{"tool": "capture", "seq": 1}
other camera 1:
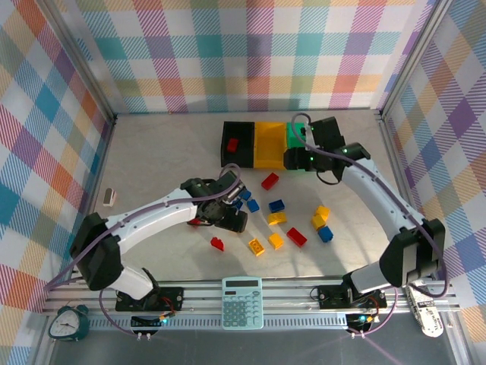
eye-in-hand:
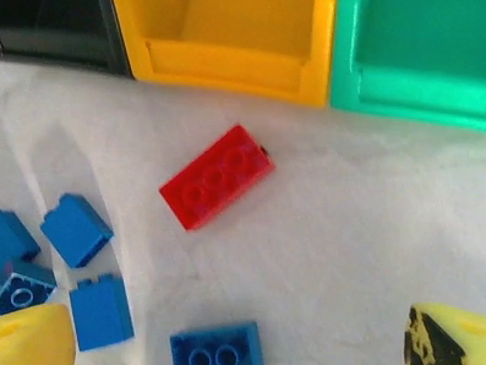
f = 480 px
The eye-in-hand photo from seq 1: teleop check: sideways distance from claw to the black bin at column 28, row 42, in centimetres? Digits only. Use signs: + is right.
-13.8
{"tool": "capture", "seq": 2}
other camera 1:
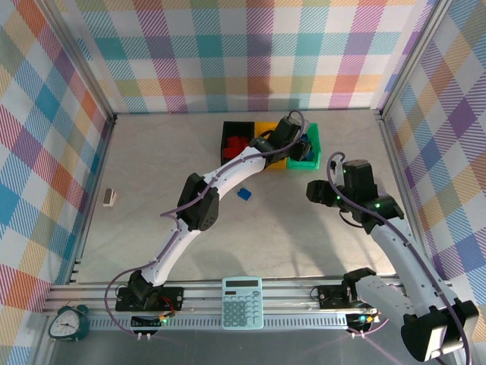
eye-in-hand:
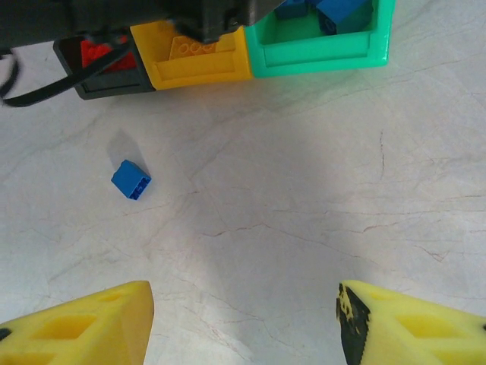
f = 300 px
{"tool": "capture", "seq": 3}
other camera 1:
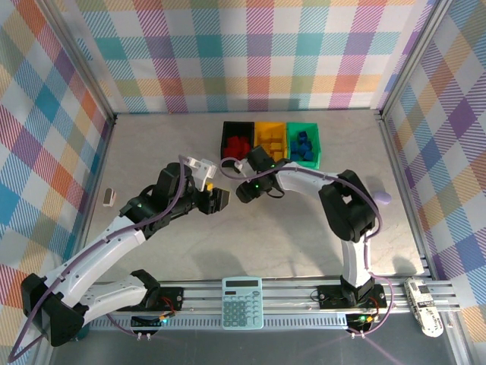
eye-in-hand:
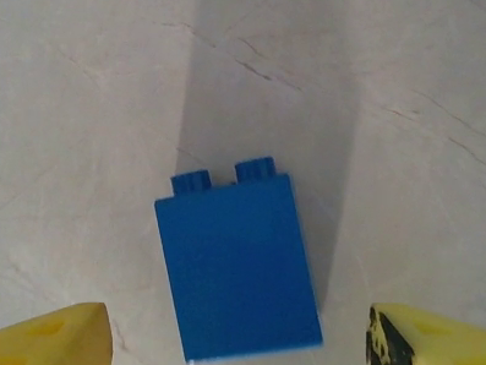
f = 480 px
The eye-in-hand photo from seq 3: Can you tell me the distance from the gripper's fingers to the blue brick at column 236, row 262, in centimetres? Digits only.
1.7
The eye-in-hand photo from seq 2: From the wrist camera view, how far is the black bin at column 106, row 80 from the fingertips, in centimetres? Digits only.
35.4
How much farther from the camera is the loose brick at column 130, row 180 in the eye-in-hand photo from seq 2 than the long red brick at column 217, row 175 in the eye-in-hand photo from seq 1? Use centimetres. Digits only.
5.6
